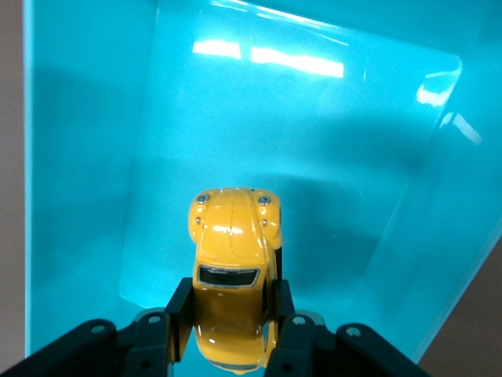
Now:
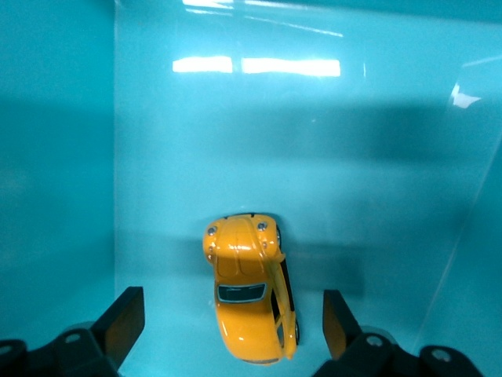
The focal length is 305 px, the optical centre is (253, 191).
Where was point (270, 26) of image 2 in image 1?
[277, 25]
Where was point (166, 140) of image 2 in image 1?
[182, 107]
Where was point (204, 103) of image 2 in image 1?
[217, 80]
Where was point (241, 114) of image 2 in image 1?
[246, 93]
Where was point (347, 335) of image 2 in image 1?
on the gripper
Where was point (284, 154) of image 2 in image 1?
[276, 129]
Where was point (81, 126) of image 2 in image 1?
[118, 86]
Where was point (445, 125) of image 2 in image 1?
[403, 120]
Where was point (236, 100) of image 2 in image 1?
[243, 81]
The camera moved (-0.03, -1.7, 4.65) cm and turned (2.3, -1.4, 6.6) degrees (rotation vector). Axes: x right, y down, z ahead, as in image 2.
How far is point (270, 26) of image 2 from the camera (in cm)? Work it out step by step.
Same point in image 1: (277, 25)
Lens distortion: small
Corrected for the turn = (277, 25) rotated by (-2.3, 1.4, -6.6) degrees = (266, 38)
Disparity in y = 38 - 26 = 12 px
Pixels from centre = 38 - 191 = -153 px
Depth = (focal length × move down - pixels from centre × move ahead) / disparity = (305 × (-1.7) - (-153) × 4.65) / 12 = (-518.5 - (-711.45)) / 12 = 192.95 / 12 = 16.1 cm
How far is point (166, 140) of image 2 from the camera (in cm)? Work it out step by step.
Same point in image 1: (182, 107)
Lens distortion: small
Corrected for the turn = (182, 107) rotated by (-2.3, 1.4, -6.6) degrees = (182, 129)
Disparity in x = 182 - 166 = 16 px
Pixels from centre = 182 - 253 = -71 px
Depth = (focal length × move right - pixels from centre × move ahead) / disparity = (305 × (-0.03) - (-71) × 4.65) / 16 = (-9.15 - (-330.15)) / 16 = 321 / 16 = 20.1 cm
